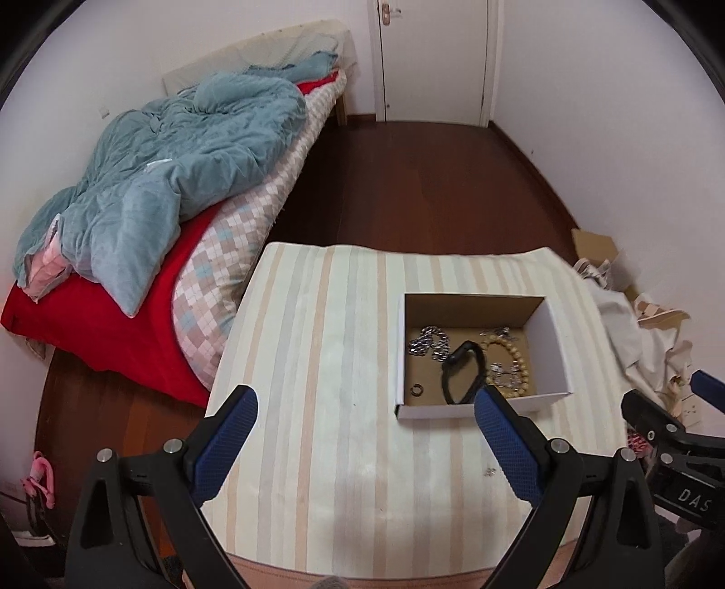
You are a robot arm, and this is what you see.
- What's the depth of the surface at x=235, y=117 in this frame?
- Roughly 67.2 cm.
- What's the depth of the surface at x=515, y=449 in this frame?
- Roughly 7.3 cm.
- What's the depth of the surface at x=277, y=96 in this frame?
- Roughly 75.0 cm.
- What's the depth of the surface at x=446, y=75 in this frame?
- Roughly 148.4 cm.
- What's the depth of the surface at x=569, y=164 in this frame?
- Roughly 94.8 cm.
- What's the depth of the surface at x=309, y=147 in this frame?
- Roughly 79.5 cm.
